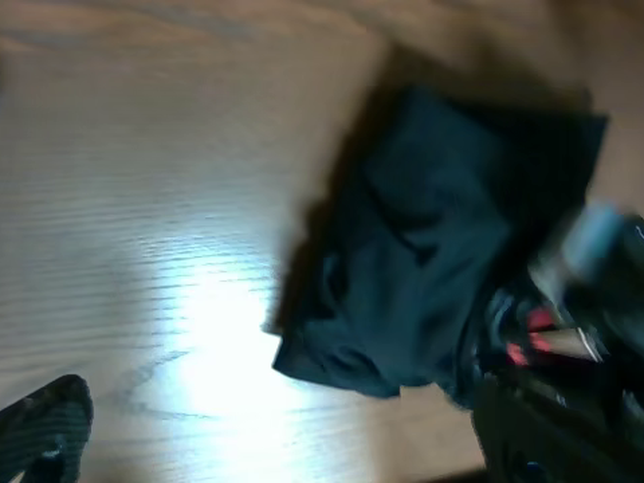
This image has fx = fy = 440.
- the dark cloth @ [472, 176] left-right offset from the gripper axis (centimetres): right: 11.3
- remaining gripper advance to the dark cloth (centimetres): 17.9
